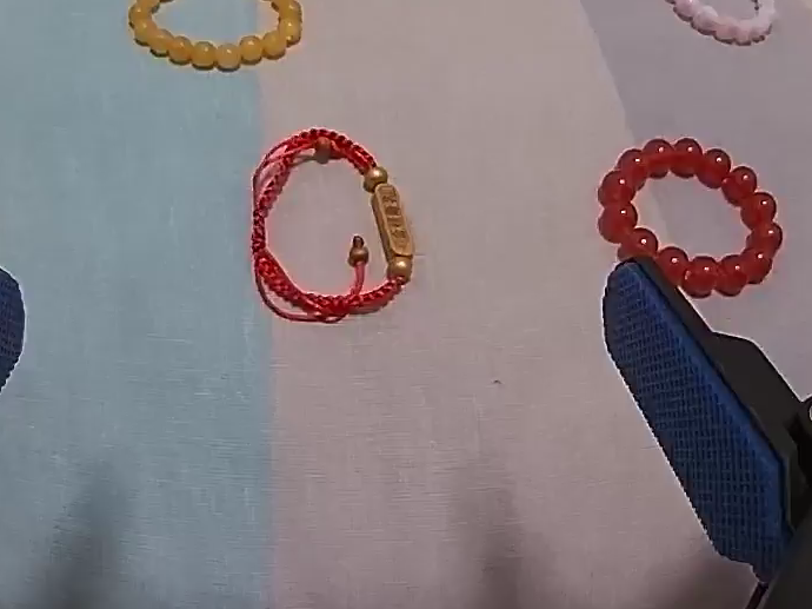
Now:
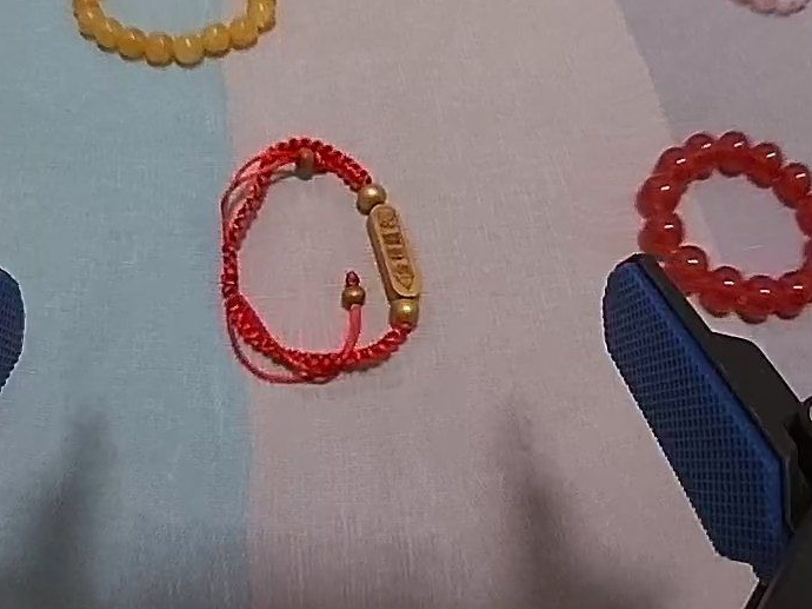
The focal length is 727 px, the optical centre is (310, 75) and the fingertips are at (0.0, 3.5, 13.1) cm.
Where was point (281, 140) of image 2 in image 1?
[303, 130]
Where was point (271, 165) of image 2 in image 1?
[294, 150]
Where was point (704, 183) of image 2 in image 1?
[659, 180]
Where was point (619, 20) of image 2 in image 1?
[595, 46]
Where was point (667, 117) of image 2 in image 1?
[631, 126]
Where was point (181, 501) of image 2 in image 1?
[210, 421]
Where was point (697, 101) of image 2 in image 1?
[657, 114]
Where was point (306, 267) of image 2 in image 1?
[321, 230]
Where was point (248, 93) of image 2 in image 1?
[278, 93]
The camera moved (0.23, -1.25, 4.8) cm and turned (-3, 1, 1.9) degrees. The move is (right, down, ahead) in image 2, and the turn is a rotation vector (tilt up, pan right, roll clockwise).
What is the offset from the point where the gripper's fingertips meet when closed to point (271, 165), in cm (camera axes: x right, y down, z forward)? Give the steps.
Same point in image 1: (294, 150)
Lens distortion: small
With the camera's turn undone = (294, 150) rotated by (3, -1, -1.9) degrees = (283, 112)
Parallax in y = 112 - 165 = -53 px
Pixels from centre = 112 - 75 = 37 px
Depth = (focal length * move down - pixels from centre * move ahead) / parallax = (727 * (-1.25) - 37 * 4.8) / (-53) = (-908.75 - 177.6) / (-53) = -1086.35 / (-53) = 20.5 cm
Right of the camera = (x - centre x) * depth / focal length = (271 - 310) * 20.5 / 727 = -1.1 cm
Down from the camera = (y - centre y) * depth / focal length = (165 - 75) * 20.5 / 727 = 2.5 cm
From the fingertips = (right, down, depth) - fingertips = (-1.1, 2.5, 20.5) - (0.0, 3.5, 13.1) = (-1.1, -1.0, 7.4) cm
Between the fingers? no
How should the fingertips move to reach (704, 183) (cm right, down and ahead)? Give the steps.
Same point in image 1: (659, 180)
Lens distortion: too large to triangulate
Depth: about 20.9 cm
Right of the camera: about 12.8 cm
Down from the camera: about 3.5 cm
From the fingertips = (right, down, depth) - fingertips = (12.8, 3.5, 20.9) - (0.0, 3.5, 13.1) = (12.8, 0.0, 7.8) cm
Between the fingers? no
